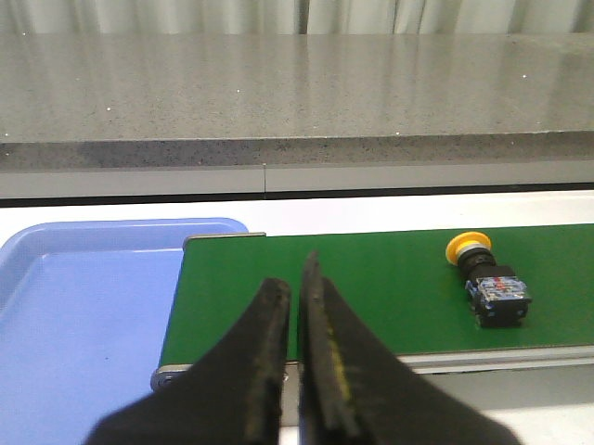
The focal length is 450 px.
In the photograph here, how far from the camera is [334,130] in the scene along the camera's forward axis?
1.995ft

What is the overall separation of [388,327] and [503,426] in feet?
0.970

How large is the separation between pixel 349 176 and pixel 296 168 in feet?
0.244

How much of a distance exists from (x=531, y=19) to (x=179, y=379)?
51.81 inches

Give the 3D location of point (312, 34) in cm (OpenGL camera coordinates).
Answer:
(3.5, 40.5, -110.7)

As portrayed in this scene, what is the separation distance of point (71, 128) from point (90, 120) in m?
0.034

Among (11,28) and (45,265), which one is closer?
(45,265)

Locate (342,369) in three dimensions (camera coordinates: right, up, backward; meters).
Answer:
(0.007, -0.027, -0.072)

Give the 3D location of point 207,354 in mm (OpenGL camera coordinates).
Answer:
(-15, -26, -78)

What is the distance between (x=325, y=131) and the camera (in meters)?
0.605

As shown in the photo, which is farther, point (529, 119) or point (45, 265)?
point (529, 119)

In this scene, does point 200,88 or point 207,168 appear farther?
point 200,88

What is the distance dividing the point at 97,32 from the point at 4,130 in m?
0.607

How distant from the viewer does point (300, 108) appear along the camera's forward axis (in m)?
0.679

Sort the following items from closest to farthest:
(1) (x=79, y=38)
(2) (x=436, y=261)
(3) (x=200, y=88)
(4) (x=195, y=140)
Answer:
(2) (x=436, y=261)
(4) (x=195, y=140)
(3) (x=200, y=88)
(1) (x=79, y=38)

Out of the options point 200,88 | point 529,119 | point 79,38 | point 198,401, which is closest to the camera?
point 198,401

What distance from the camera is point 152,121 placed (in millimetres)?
629

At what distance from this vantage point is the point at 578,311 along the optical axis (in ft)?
1.177

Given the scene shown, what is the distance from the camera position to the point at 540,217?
592mm

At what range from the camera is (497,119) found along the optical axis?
633 millimetres

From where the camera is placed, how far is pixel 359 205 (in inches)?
24.49

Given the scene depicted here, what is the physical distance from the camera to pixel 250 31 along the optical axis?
1102 mm

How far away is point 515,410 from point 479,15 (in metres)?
1.014
